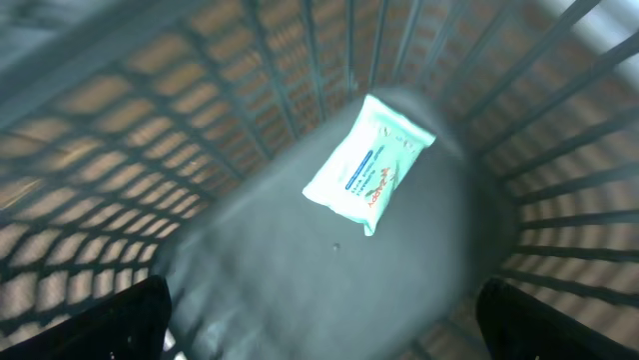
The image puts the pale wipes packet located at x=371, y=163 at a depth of 0.342 m.
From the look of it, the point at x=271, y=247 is 0.343 m from the camera.
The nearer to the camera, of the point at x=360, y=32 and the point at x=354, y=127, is the point at x=360, y=32.
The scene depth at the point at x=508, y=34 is 0.241 m.
